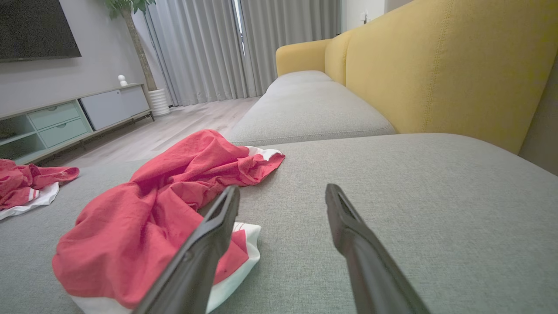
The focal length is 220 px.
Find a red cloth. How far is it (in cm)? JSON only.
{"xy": [136, 223], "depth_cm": 20.0}
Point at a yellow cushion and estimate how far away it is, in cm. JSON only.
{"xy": [450, 58], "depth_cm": 48.2}
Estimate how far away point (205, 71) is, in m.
3.535
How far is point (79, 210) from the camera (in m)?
0.330
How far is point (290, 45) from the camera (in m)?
2.617
